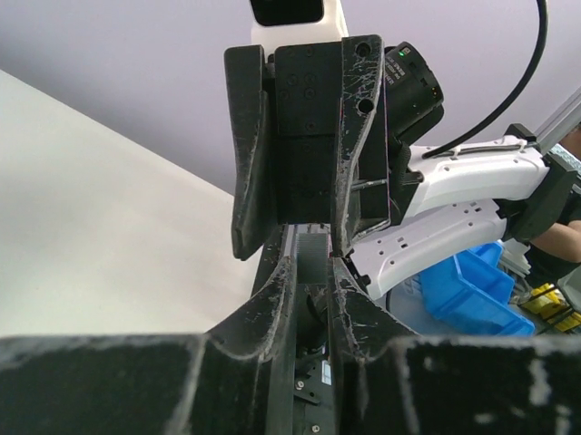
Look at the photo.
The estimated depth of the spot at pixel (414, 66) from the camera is 27.3 centimetres.
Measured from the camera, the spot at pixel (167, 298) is 50.0 centimetres away.
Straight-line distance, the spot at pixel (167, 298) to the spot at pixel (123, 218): 13.9 centimetres.
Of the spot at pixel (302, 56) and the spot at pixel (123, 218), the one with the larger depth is the spot at pixel (123, 218).
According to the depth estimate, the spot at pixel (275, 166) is 22.1 centimetres from the camera.
